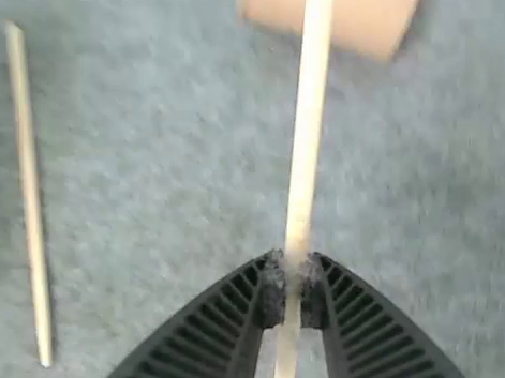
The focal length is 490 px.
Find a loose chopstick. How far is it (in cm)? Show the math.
Pixel: (28, 191)
Opposite edges: (13, 23), (48, 366)
Span in pixels = sqrt((48 - 13)^2 + (366 - 23)^2) = 345 px
Physical span ≈ 19.3 cm
Depth = focal length * physical span / span in pixels = 490 * 19.3 / 345 = 27.4 cm
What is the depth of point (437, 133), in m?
0.27
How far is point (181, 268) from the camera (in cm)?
25.6
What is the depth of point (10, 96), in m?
0.27
